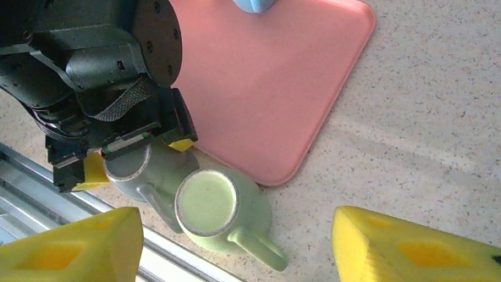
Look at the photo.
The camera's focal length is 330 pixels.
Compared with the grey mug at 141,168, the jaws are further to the right in the image.
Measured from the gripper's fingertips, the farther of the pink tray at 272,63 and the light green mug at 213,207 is the pink tray.
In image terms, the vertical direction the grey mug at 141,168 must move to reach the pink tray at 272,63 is up.
